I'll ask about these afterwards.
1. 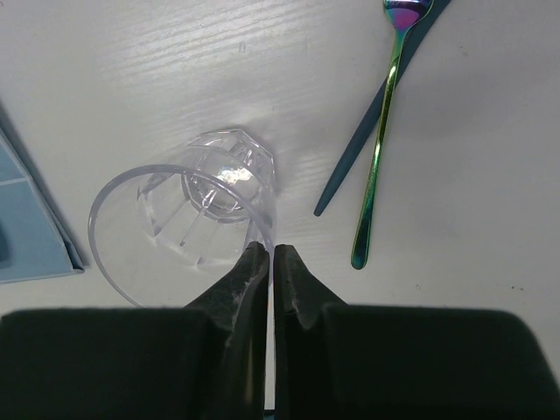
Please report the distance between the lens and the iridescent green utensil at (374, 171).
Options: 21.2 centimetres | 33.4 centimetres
21.2 centimetres
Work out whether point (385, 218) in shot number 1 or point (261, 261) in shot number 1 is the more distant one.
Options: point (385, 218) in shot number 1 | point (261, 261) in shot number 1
point (385, 218) in shot number 1
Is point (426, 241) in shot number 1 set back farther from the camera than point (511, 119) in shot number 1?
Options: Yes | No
Yes
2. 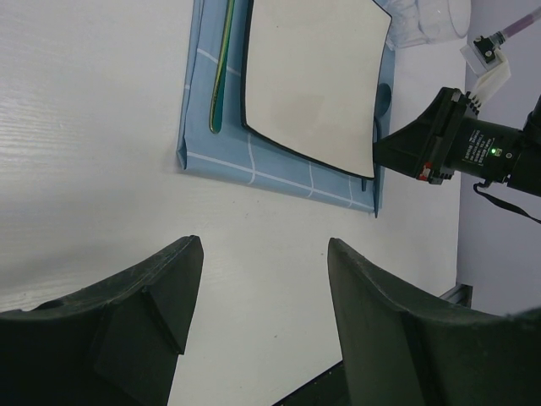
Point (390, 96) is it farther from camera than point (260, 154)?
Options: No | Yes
Yes
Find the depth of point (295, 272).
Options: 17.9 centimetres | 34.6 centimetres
34.6 centimetres
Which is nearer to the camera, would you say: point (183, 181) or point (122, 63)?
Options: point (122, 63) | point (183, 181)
point (122, 63)
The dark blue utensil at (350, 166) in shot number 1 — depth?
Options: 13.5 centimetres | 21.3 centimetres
21.3 centimetres
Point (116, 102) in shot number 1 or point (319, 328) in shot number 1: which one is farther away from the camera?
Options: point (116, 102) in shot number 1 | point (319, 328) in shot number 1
point (116, 102) in shot number 1
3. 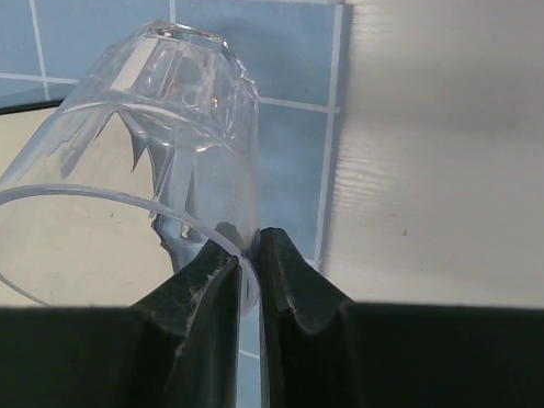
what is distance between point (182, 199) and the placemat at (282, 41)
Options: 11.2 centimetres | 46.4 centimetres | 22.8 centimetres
11.2 centimetres
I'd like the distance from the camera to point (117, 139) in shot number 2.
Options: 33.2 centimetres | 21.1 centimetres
21.1 centimetres
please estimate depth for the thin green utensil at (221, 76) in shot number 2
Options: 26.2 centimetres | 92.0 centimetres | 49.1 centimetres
26.2 centimetres
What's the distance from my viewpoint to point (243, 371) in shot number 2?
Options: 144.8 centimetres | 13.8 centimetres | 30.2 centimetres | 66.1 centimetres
30.2 centimetres
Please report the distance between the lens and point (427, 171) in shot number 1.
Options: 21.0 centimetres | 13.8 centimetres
21.0 centimetres
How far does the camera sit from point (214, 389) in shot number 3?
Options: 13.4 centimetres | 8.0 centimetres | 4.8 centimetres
8.0 centimetres
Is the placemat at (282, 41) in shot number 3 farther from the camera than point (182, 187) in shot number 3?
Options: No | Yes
Yes
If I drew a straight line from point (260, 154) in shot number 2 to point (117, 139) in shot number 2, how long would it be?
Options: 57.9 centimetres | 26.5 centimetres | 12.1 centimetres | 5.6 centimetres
12.1 centimetres
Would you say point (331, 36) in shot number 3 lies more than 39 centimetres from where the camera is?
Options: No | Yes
No
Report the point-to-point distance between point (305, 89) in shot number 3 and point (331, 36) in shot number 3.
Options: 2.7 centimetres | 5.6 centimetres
2.7 centimetres
